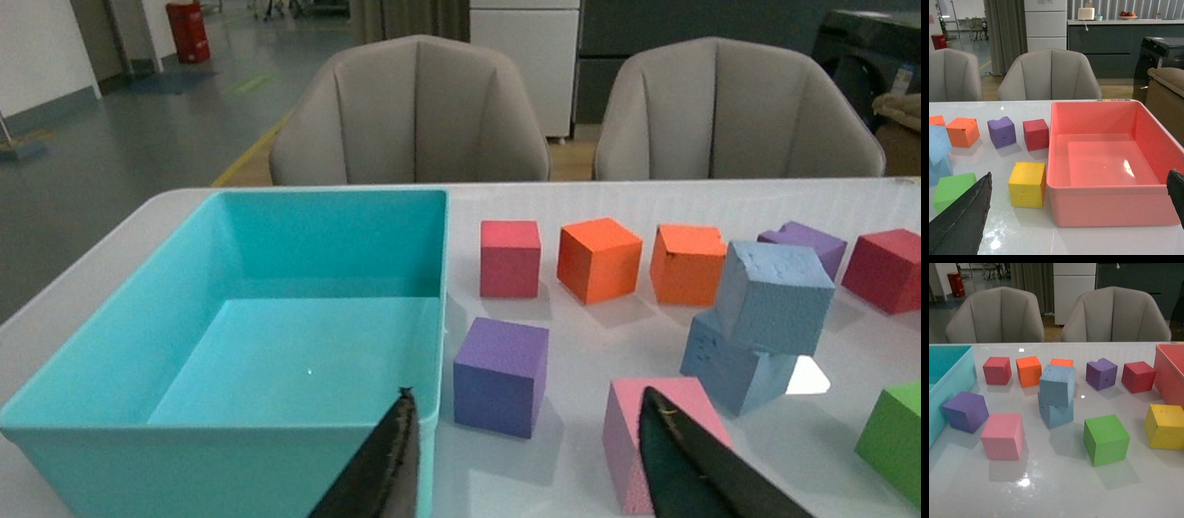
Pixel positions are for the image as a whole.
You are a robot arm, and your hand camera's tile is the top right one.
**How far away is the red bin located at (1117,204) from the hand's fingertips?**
26.2 cm

